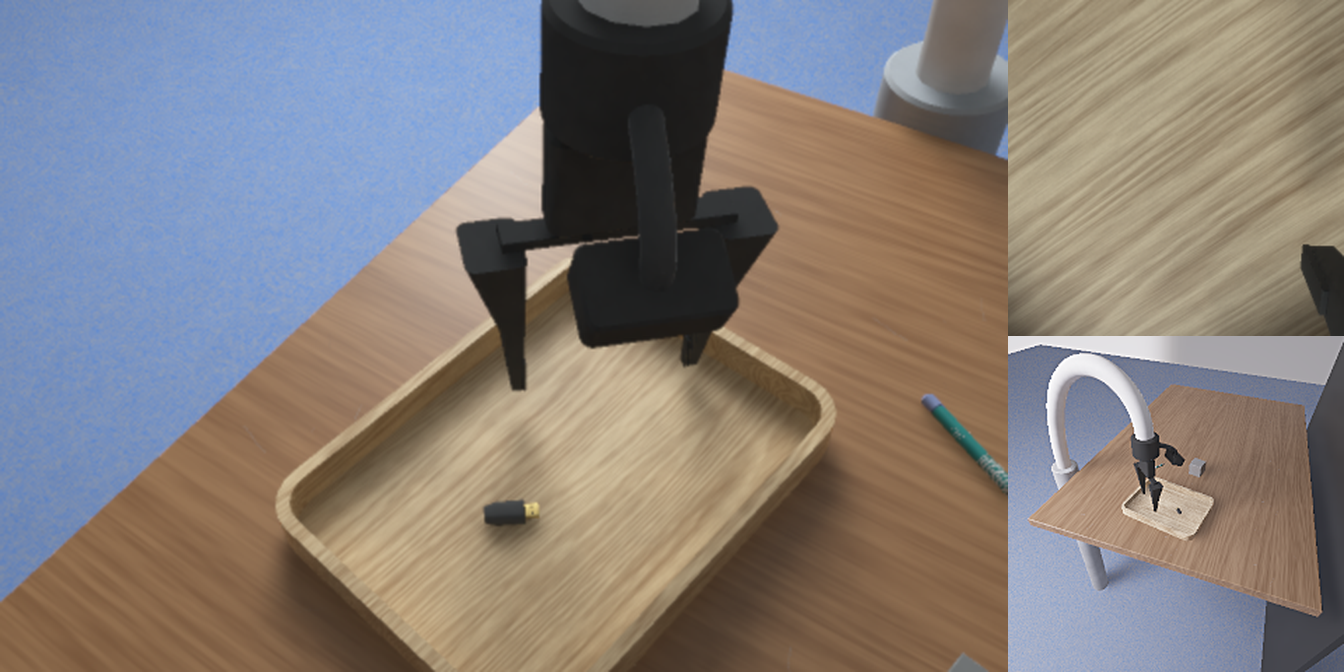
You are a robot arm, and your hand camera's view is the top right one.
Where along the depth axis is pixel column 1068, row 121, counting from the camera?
The camera is 15.0 centimetres from pixel column 1068, row 121.
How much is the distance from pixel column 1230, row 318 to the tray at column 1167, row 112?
Looks like 6.5 centimetres.
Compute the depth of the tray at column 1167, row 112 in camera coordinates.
About 15.0 centimetres from the camera.
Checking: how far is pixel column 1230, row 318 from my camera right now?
17.4 centimetres or so.
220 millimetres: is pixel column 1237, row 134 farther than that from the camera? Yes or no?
No.
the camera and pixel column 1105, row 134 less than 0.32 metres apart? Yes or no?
Yes.
